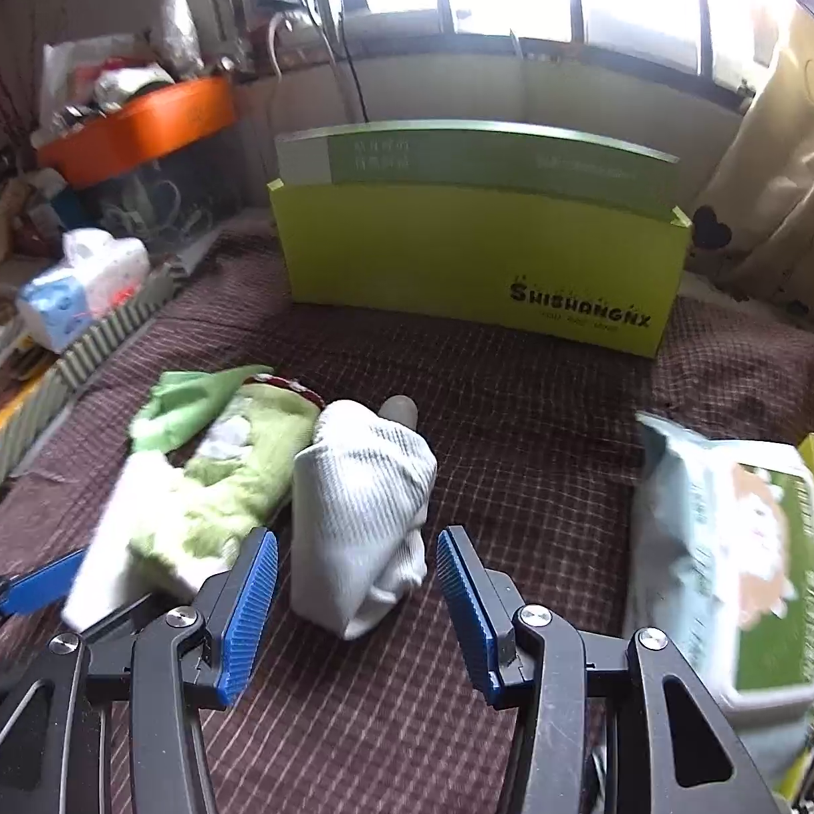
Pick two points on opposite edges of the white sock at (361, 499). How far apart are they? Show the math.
Physical size ≈ 8.8 cm
Edge pixels: (348, 639), (370, 411)
Apparent size = √((370 − 348)² + (639 − 411)²) = 229 px
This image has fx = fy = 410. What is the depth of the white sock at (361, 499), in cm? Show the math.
Depth = focal length × physical size ÷ apparent size = 410 × 8.8 ÷ 229 = 15.8 cm
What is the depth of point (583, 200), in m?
0.170
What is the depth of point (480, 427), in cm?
20.8
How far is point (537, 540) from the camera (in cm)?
16.3
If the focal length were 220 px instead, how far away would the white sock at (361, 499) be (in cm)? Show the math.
Depth = focal length × physical size ÷ apparent size = 220 × 8.8 ÷ 229 = 8.5 cm
